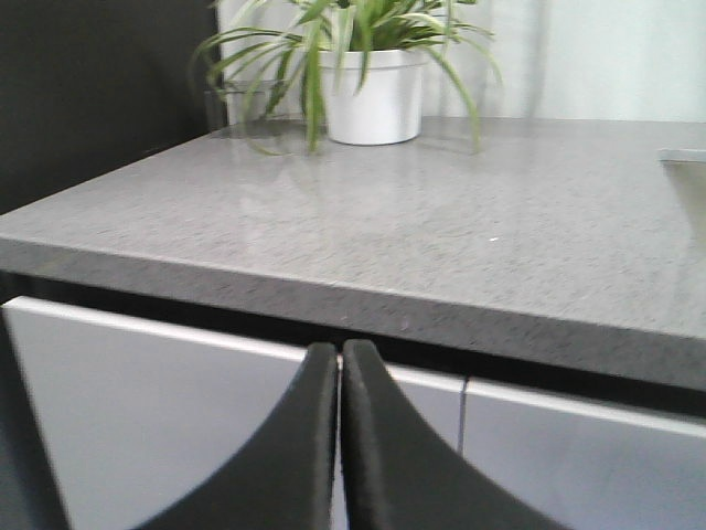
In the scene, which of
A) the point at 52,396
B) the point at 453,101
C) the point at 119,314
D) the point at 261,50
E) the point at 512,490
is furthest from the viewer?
the point at 453,101

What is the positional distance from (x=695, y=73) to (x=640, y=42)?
0.299ft

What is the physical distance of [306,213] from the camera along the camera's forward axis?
549 millimetres

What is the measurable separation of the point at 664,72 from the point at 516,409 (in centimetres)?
67.8

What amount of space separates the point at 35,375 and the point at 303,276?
351 mm

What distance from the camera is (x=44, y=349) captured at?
560 millimetres

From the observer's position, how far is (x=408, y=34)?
0.755 m

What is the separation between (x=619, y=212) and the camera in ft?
1.694

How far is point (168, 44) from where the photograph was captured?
2.854ft

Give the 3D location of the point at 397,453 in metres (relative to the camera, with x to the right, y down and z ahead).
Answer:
(0.008, 0.029, 0.075)

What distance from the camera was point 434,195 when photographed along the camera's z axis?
58.3cm

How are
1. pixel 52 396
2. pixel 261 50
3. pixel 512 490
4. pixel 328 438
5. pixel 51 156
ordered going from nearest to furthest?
pixel 328 438, pixel 512 490, pixel 52 396, pixel 51 156, pixel 261 50

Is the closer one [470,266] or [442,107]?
[470,266]

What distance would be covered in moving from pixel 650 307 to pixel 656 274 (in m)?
0.052

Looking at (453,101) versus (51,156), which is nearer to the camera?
(51,156)

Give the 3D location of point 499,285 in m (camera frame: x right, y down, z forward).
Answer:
(0.118, 0.033, 0.399)

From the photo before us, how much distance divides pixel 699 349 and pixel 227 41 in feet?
2.658

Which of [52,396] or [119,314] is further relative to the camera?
[52,396]

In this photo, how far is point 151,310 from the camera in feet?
1.690

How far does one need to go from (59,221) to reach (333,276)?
312mm

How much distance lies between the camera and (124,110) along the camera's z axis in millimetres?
802

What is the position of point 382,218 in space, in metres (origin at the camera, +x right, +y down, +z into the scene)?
(0.043, -0.022, 0.530)

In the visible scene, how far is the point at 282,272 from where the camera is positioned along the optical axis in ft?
1.423
